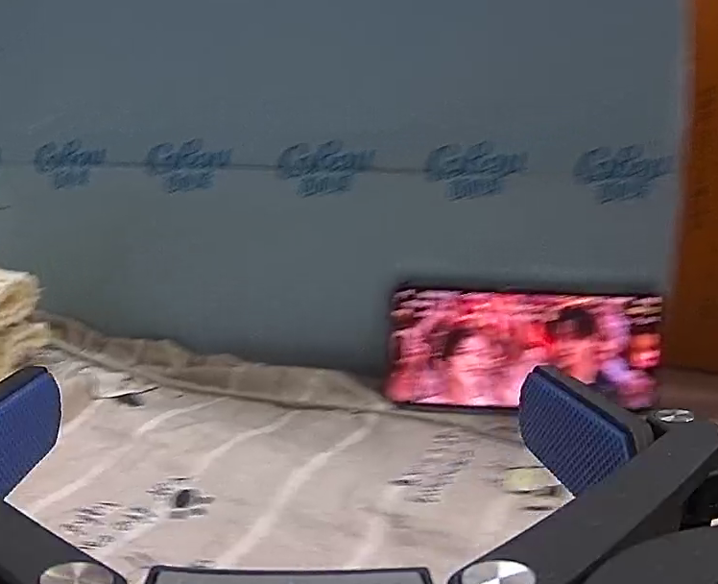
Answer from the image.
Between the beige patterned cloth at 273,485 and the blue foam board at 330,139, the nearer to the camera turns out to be the beige patterned cloth.
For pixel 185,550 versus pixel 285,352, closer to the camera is pixel 185,550.
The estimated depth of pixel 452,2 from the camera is 0.374 metres.
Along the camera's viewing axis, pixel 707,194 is 0.421 metres out.
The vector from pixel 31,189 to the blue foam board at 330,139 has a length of 0.214 metres.
